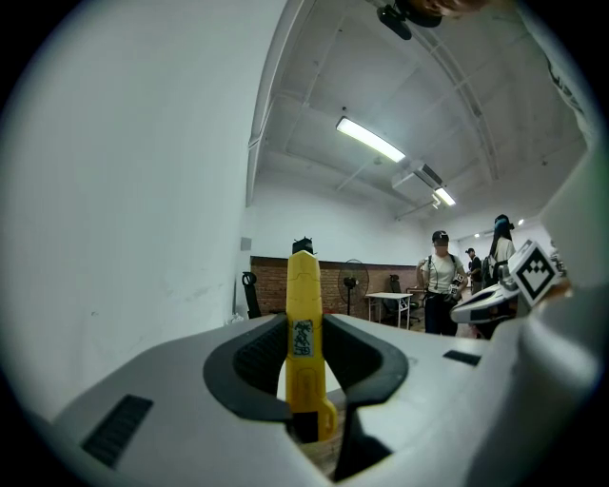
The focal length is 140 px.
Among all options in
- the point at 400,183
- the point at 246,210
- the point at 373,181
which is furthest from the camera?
the point at 373,181

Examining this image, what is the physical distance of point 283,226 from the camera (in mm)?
2528

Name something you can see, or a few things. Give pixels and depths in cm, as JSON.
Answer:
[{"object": "yellow utility knife", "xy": [305, 342], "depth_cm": 9.4}]

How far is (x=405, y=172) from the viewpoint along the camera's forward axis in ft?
7.632

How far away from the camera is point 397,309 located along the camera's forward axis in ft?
9.122

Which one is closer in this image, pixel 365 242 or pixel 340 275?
pixel 340 275

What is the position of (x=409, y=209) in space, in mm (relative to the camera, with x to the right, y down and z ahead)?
(3427, -1110, 4107)

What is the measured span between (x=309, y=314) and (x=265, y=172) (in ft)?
9.918

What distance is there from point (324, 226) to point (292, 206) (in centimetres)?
76.3

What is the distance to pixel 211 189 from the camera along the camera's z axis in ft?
1.314

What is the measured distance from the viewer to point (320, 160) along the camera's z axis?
8.636 feet

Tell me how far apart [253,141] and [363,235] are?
9.766ft

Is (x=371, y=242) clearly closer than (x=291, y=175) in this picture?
No

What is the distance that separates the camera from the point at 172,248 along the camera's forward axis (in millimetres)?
212

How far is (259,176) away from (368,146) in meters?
2.136

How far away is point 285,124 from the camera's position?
6.178 feet

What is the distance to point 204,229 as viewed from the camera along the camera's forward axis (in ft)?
1.270

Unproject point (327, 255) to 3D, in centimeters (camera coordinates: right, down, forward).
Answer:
(42.2, 24.1, 277.7)
